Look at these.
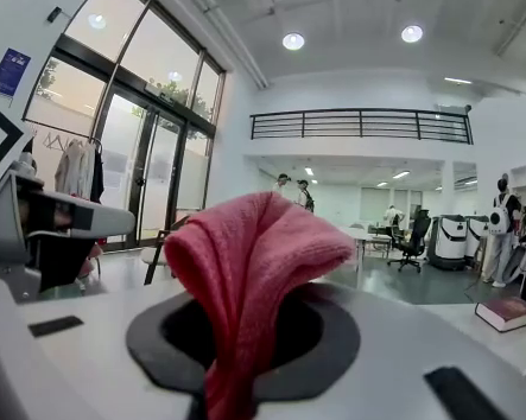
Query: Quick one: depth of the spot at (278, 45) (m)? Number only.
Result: 3.60
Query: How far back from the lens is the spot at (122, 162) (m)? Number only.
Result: 2.22
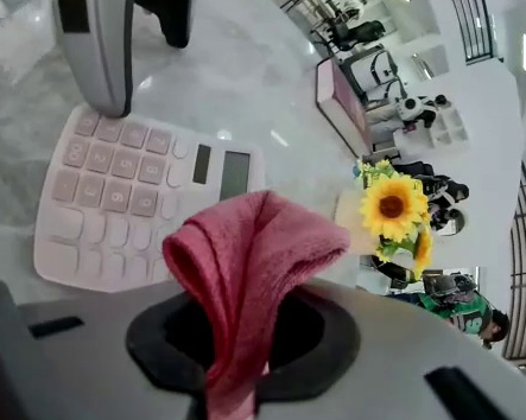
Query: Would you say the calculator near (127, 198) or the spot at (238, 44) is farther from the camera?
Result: spot at (238, 44)
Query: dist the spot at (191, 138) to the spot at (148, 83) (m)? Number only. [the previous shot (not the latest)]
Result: 1.41
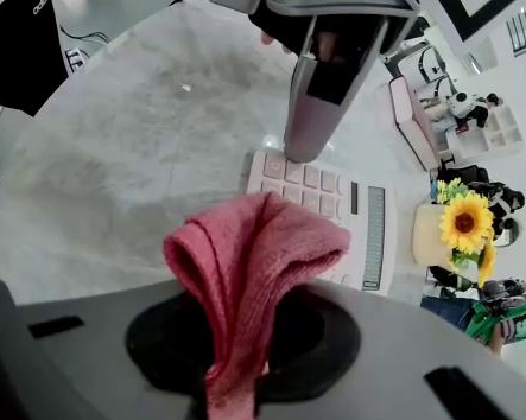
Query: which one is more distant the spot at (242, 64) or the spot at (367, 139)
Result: spot at (367, 139)
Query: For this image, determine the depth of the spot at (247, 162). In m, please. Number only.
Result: 0.14
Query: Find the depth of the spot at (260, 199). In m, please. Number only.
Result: 0.11
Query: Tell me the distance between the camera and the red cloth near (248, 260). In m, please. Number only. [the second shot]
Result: 0.09
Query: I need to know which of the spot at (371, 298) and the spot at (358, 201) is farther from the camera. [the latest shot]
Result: spot at (358, 201)
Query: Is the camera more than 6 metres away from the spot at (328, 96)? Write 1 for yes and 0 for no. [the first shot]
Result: 0
